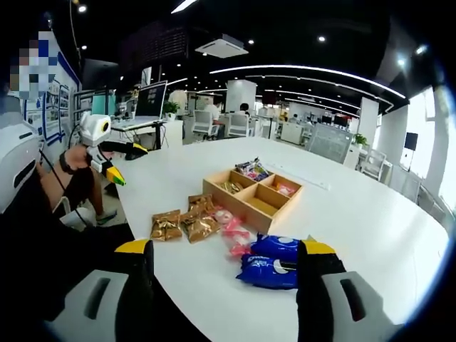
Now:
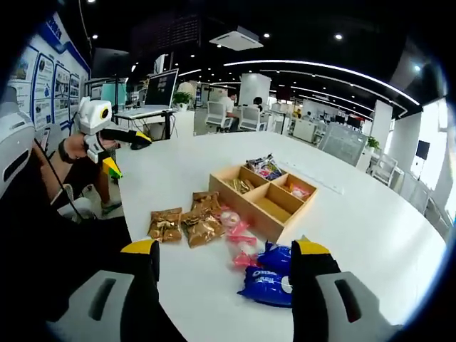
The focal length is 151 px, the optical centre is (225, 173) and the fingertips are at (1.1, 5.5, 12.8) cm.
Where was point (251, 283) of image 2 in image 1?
[247, 267]
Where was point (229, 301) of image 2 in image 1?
[228, 286]
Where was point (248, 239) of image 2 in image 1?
[242, 233]
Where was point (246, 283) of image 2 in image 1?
[243, 269]
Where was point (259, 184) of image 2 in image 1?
[248, 185]
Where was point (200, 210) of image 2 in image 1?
[196, 210]
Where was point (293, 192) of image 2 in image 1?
[279, 190]
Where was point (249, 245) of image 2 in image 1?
[242, 237]
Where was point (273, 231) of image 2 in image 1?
[262, 224]
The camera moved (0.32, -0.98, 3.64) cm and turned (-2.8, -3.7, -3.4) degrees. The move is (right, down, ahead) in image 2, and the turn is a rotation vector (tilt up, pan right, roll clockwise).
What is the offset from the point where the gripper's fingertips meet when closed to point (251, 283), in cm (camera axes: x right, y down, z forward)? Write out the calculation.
Match in image 1: (247, 267)
Lens distortion: too large to triangulate
Depth by eye ≈ 14.3 cm
Right of the camera ≈ 3.2 cm
Down from the camera ≈ 13.1 cm
Offset = (right, down, depth) − fingertips = (3.2, 13.1, 14.3) − (1.1, 5.5, 12.8) = (2.1, 7.6, 1.5) cm
Between the fingers? no
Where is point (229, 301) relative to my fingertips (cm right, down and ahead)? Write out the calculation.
Match in image 1: (228, 286)
Lens distortion: too large to triangulate
Depth by eye ≈ 14.3 cm
Right of the camera ≈ 0.5 cm
Down from the camera ≈ 16.7 cm
Offset = (right, down, depth) − fingertips = (0.5, 16.7, 14.3) − (1.1, 5.5, 12.8) = (-0.6, 11.2, 1.5) cm
Between the fingers? no
